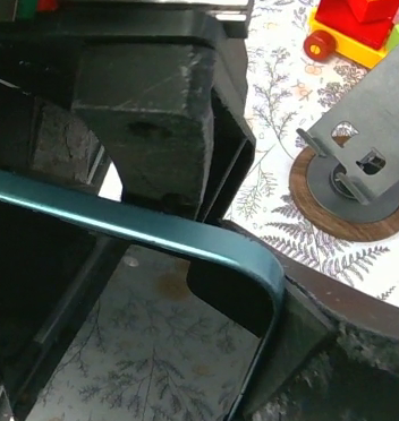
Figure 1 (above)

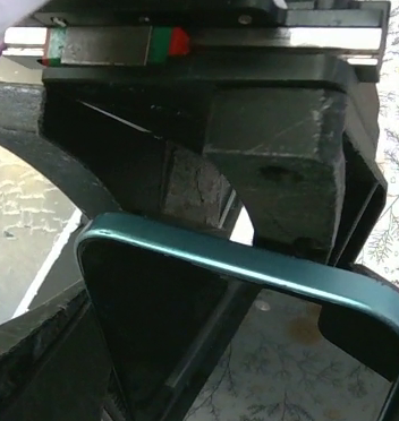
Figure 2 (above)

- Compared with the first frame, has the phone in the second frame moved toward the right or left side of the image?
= right
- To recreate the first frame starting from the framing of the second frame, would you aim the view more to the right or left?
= right
